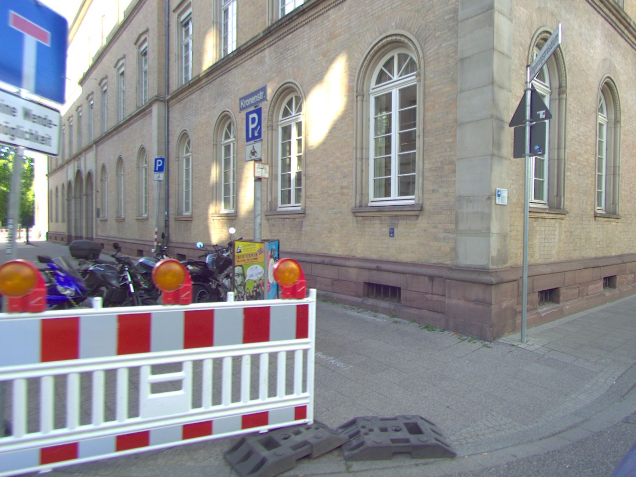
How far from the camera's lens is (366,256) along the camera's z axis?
24.4 ft

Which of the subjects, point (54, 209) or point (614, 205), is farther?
point (54, 209)

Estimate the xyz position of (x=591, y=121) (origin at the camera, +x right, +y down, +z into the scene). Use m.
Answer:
(5.29, -2.18, 7.87)

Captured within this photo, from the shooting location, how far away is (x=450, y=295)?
5920 mm

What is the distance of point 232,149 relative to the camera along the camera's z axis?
38.5 ft

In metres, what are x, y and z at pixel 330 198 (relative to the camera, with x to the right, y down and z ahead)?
(0.24, -0.77, 8.19)

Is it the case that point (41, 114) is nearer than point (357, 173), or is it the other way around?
point (41, 114)

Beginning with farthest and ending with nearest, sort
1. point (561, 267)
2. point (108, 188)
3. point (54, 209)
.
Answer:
point (54, 209)
point (108, 188)
point (561, 267)

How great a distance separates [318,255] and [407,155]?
2.62 meters

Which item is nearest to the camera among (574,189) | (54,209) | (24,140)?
(24,140)

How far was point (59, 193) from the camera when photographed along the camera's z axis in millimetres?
32740

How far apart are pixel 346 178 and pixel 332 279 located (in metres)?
1.91

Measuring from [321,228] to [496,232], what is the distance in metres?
3.70

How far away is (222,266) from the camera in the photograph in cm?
638

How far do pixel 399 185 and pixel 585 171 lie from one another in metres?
3.51

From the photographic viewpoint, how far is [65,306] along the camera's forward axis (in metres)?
4.61

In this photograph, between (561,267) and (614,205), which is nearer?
(561,267)

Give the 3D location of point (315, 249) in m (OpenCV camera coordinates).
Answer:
(-0.04, 0.22, 8.56)

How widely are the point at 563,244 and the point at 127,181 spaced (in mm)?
16786

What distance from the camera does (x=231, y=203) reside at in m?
11.8

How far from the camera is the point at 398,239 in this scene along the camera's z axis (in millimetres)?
6835

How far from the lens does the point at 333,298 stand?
787cm

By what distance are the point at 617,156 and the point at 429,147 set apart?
223 inches
